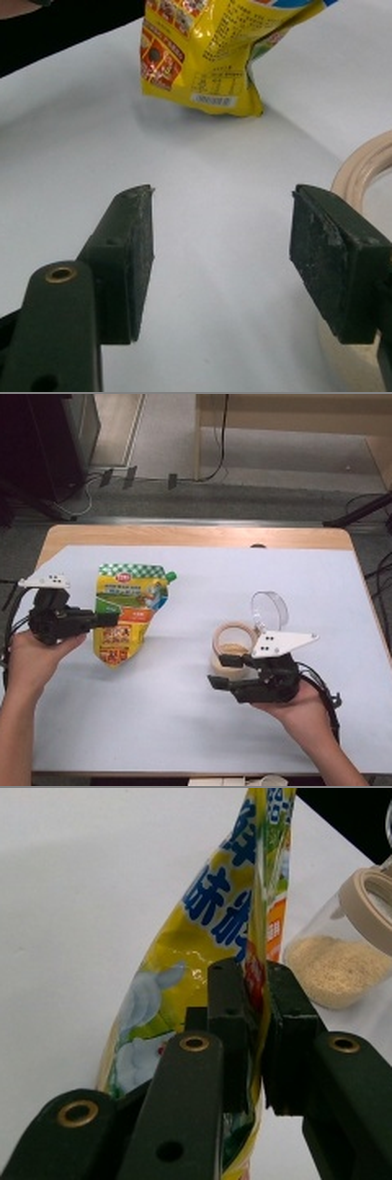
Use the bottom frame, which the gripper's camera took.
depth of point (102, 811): 33.2 cm
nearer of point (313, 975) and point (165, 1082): point (165, 1082)
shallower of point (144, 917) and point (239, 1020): point (239, 1020)
